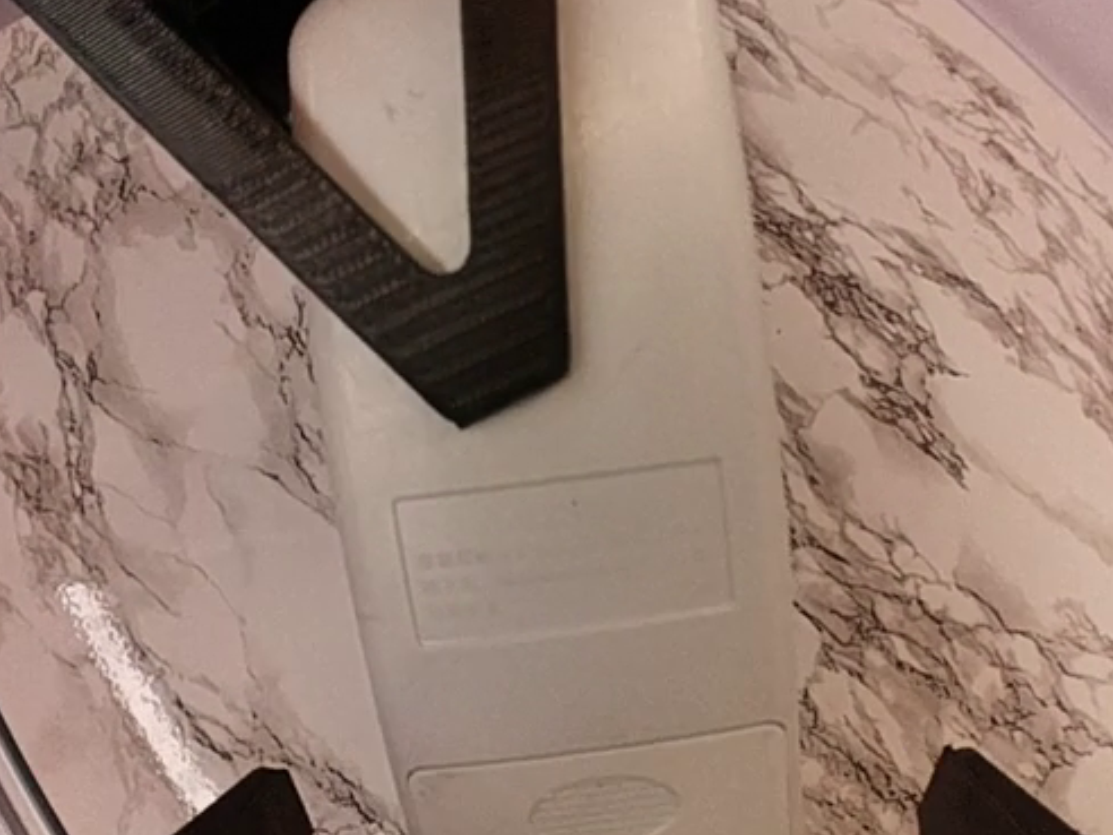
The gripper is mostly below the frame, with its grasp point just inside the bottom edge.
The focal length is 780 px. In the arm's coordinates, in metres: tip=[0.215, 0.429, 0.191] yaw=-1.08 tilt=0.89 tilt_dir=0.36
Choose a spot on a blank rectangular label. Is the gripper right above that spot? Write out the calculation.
Blank rectangular label: at (605, 551)
Going straight down, the gripper lands at: (617, 810)
Error right in the picture ≈ -0.005 m
Error up in the picture ≈ 0.031 m
Picture right, in the arm's axes = (cos(yaw), sin(yaw)) = (cos(-1.08), sin(-1.08)) = (0.471, -0.882)
Picture up, in the arm's axes = (-sin(yaw), cos(yaw)) = (0.882, 0.471)
Move = error right × picture right + error up × picture up = -0.005 × (0.471, -0.882) + 0.031 × (0.882, 0.471) = (0.025, 0.019) m
Goal = tip + move = (0.215, 0.429) + (0.025, 0.019) = (0.240, 0.448) m
Distance to move = √(0.025² + 0.019²) = 0.031 m
Lined up (within 0.02 m)? 0.031 ≥ 0.02, so no
